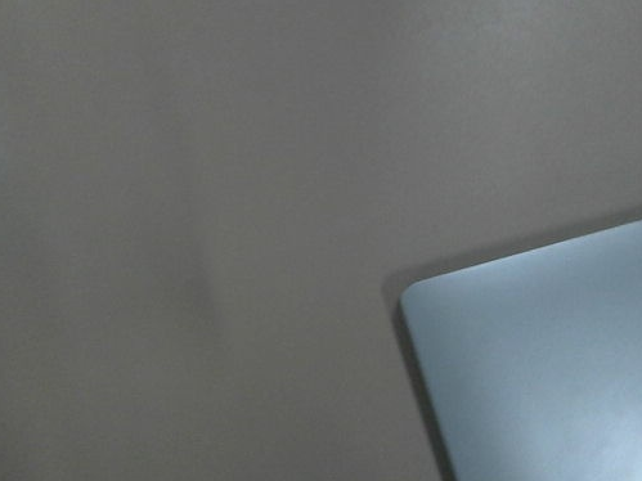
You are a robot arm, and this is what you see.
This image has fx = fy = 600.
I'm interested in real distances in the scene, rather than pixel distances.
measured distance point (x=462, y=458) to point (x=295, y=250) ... 13.5 centimeters.
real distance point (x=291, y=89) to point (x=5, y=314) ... 19.4 centimeters.
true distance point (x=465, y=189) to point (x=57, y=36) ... 23.6 centimeters.
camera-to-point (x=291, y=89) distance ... 32.4 centimeters.
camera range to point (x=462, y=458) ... 29.3 centimeters.
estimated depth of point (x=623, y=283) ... 30.0 centimeters.
